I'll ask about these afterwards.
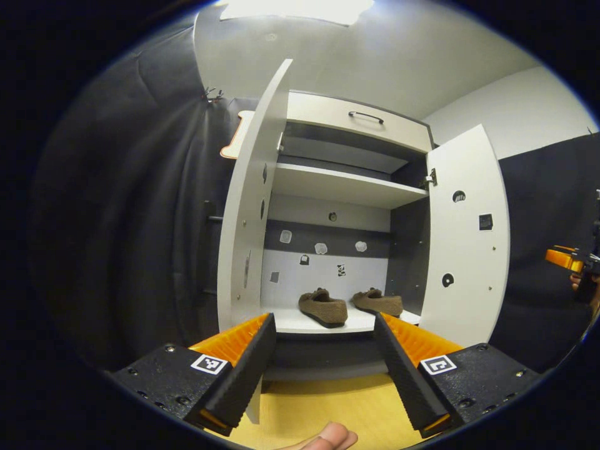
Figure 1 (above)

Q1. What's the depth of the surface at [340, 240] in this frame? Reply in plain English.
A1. It's 72.7 cm away.

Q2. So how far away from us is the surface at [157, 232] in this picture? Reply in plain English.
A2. It's roughly 58.5 cm from the lens.

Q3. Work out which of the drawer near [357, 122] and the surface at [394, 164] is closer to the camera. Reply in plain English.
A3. Pretty sure it's the drawer near [357, 122].

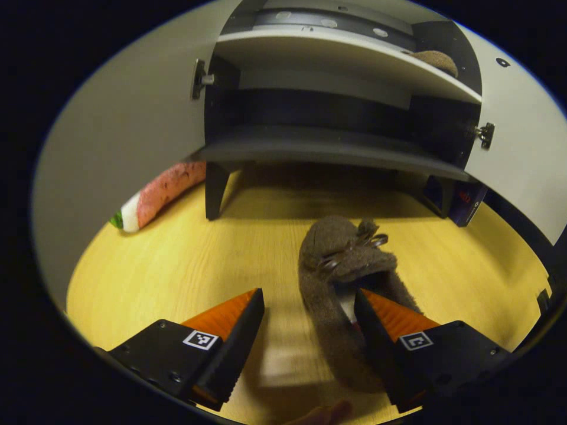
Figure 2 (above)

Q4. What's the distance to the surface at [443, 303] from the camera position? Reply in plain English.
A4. It's 14.0 cm away.

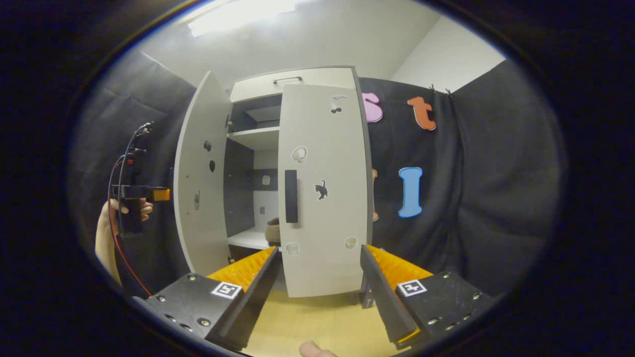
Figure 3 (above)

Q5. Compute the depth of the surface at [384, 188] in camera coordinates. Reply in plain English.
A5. The depth is 79.7 cm.

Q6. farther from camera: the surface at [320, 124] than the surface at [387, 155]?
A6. no

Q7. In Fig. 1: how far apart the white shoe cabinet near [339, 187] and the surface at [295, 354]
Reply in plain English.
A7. The distance is about 63.9 cm.

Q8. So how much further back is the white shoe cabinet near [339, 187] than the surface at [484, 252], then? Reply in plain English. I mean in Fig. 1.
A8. It's 31.1 cm farther away.

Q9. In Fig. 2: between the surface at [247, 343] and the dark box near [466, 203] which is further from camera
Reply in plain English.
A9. Probably the dark box near [466, 203].

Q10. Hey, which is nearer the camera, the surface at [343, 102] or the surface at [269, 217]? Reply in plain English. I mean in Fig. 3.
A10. The surface at [343, 102] is closer.

